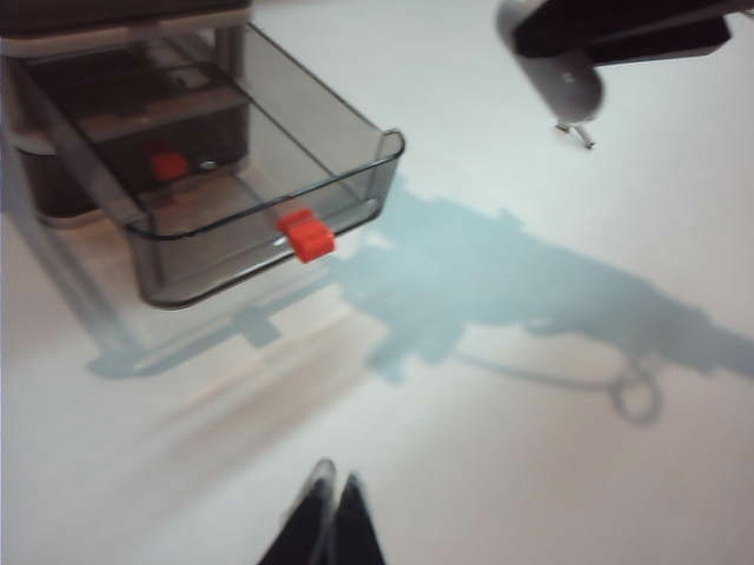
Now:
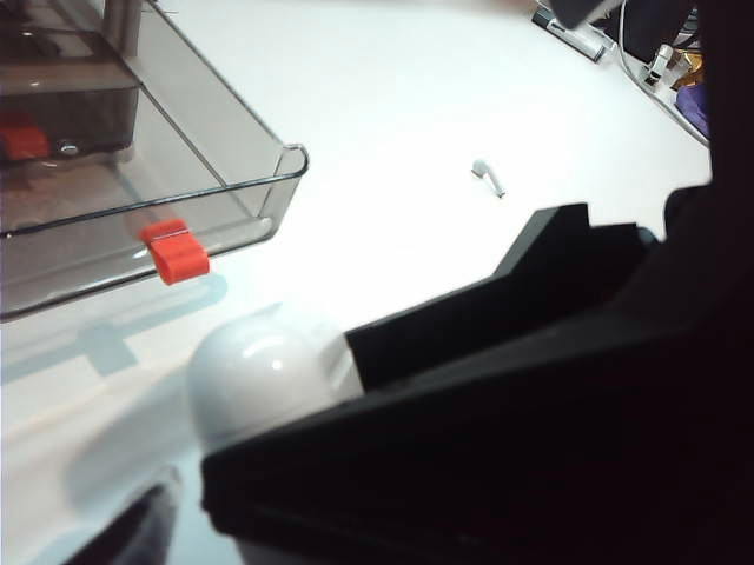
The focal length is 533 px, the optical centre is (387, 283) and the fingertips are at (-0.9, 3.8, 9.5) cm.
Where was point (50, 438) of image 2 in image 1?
[225, 400]
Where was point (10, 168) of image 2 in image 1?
[158, 189]
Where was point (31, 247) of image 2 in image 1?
[197, 246]
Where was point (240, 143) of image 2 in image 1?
[343, 136]
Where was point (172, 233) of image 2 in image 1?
[302, 220]
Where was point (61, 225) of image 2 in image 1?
[226, 222]
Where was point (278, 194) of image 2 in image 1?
[381, 176]
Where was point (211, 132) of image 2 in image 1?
[316, 131]
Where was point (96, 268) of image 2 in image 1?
[247, 257]
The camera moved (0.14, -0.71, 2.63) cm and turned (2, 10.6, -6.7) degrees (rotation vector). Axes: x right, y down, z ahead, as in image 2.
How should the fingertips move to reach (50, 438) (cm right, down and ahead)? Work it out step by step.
Match in image 1: (225, 400)
Lens distortion: small
With the camera's turn undone = (225, 400) rotated by (-2, -10.6, 6.7) degrees = (92, 402)
Disparity in x = 92 - 50 = 42 px
Pixels from centre = 92 - 387 = -295 px
Depth = (focal length × move right - pixels from centre × move ahead) / disparity = (533 × 0.14 - (-295) × 2.63) / 42 = (74.62 - (-775.85)) / 42 = 850.47 / 42 = 20.2 cm
Right of the camera ≈ -12.6 cm
Down from the camera ≈ 5.8 cm
From the fingertips = (right, down, depth) - fingertips = (-12.6, 5.8, 20.2) - (-0.9, 3.8, 9.5) = (-11.7, 2.0, 10.7) cm
If I closed now, would that point be between the fingertips? no
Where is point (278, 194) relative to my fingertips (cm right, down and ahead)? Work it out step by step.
Match in image 1: (381, 176)
Lens distortion: small
With the camera's turn undone = (381, 176) rotated by (-2, -10.6, 6.7) degrees = (293, 188)
Disparity in x = 293 - 278 = 15 px
Pixels from centre = 293 - 387 = -94 px
Depth = (focal length × move right - pixels from centre × move ahead) / disparity = (533 × 0.14 - (-94) × 2.63) / 15 = (74.62 - (-247.22)) / 15 = 321.84 / 15 = 21.5 cm
Right of the camera = (x - centre x) × depth / focal length = (278 - 387) × 21.5 / 533 = -4.4 cm
Down from the camera = (y - centre y) × depth / focal length = (194 - 283) × 21.5 / 533 = -3.6 cm
From the fingertips = (right, down, depth) - fingertips = (-4.4, -3.6, 21.5) - (-0.9, 3.8, 9.5) = (-3.5, -7.4, 12.0) cm
If I closed now, would that point be between the fingertips? no
